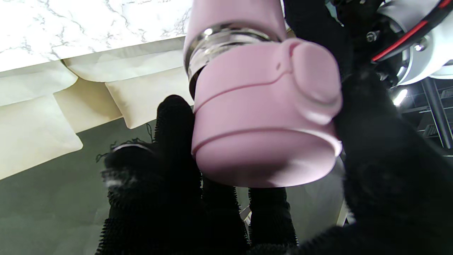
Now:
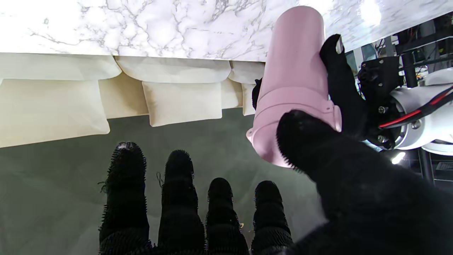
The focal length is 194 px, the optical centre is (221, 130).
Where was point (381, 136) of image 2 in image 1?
[378, 73]
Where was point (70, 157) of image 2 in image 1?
[46, 184]
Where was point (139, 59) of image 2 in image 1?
[94, 58]
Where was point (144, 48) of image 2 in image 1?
[84, 43]
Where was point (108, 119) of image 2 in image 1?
[77, 134]
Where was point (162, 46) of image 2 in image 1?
[106, 35]
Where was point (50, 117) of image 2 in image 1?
[9, 147]
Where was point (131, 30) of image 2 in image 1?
[53, 23]
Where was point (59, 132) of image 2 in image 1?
[25, 161]
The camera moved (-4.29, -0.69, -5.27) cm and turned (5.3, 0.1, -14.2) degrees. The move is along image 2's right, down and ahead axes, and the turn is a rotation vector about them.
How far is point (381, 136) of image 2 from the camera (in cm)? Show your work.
In image 1: (378, 73)
Lens distortion: small
With the camera's turn undone = (378, 73) rotated by (-5.3, -0.1, 14.2) degrees = (382, 131)
Parallax in y = 131 - 136 = -5 px, too small to triangulate
Depth by eye: about 21.4 cm
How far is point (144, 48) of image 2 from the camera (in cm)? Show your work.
In image 1: (84, 43)
Lens distortion: small
With the camera's turn undone = (84, 43) rotated by (-5.3, -0.1, 14.2) degrees = (112, 34)
Parallax in x = 112 - 144 = -32 px
Pixels from centre = 112 - 221 = -109 px
Depth = (focal length * move right - pixels from centre * move ahead) / parallax = (194 * (-4.29) - (-109) * (-5.27)) / (-32) = (-832.26 - 574.43) / (-32) = -1406.69 / (-32) = 44.0 cm
